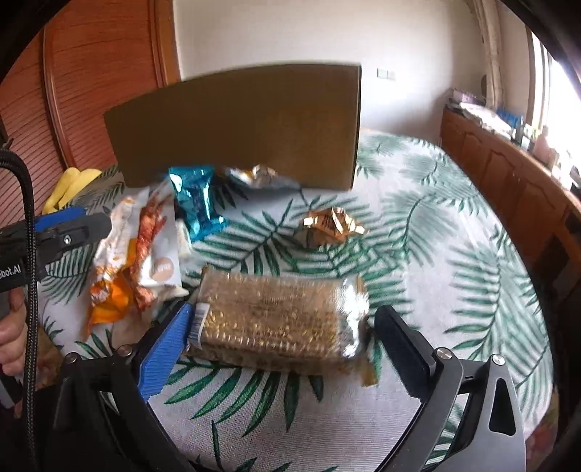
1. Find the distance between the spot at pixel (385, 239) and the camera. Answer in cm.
Roughly 15.8 centimeters.
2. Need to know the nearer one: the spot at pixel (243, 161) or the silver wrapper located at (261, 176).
The silver wrapper located at (261, 176) is the nearer one.
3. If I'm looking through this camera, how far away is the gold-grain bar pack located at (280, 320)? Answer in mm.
Maybe 94 millimeters.
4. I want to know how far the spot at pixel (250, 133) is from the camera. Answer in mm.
Around 183 millimeters.
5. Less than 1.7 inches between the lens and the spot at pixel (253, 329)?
no
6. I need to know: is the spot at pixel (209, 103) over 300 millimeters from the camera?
no
